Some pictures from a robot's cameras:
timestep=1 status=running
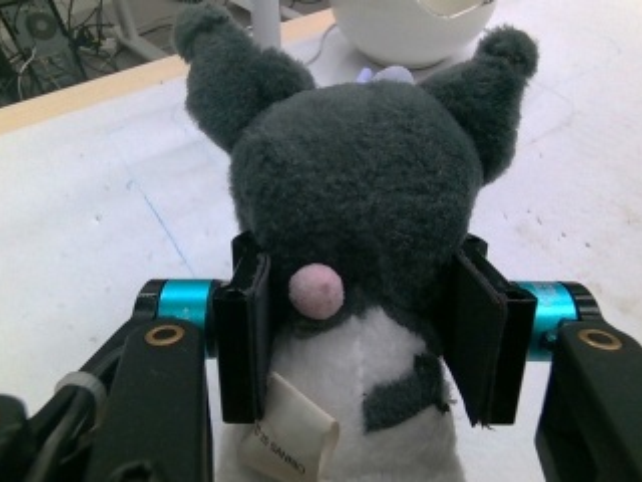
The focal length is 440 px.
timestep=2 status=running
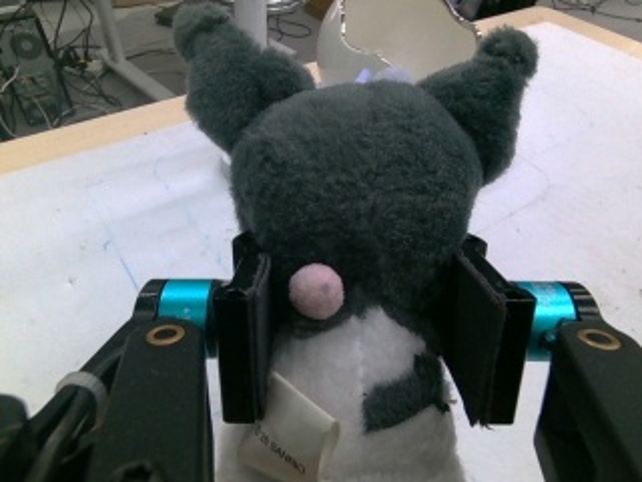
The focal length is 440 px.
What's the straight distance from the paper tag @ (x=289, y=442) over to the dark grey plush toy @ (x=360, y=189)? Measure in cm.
4.7cm
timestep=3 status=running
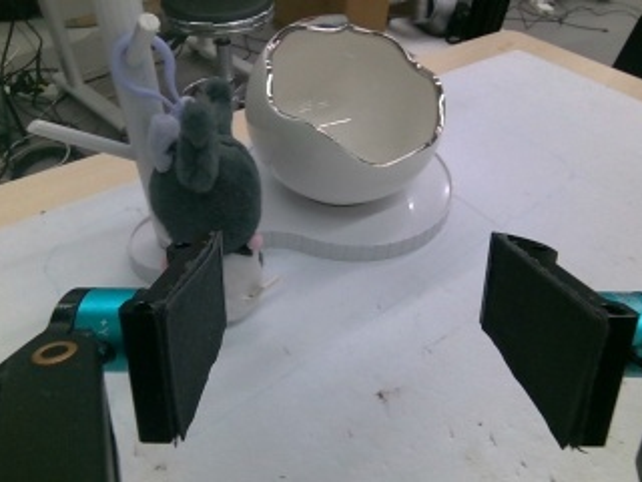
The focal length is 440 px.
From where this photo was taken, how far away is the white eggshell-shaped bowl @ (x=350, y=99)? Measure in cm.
33.9cm
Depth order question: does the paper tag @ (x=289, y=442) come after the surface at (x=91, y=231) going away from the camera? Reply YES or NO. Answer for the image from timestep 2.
NO
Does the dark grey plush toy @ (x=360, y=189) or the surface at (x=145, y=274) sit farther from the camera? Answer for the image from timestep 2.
The surface at (x=145, y=274)
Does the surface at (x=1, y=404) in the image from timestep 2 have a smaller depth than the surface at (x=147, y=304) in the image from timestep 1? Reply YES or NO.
YES
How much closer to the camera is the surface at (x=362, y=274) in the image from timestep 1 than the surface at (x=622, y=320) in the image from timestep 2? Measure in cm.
19.4cm
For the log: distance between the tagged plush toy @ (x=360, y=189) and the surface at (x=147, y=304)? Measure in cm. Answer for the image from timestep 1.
4.5cm
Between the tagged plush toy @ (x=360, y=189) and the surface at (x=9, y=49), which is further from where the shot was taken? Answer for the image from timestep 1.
The surface at (x=9, y=49)
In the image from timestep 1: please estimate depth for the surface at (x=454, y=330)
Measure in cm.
8.8cm
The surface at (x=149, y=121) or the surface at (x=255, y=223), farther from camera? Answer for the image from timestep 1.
The surface at (x=149, y=121)
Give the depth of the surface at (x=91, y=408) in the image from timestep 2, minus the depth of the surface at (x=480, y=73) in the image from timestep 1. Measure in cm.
-2.7cm
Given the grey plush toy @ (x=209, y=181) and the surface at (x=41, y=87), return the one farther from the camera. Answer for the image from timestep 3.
The surface at (x=41, y=87)
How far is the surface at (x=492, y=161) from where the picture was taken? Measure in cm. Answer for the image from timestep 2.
9.0cm
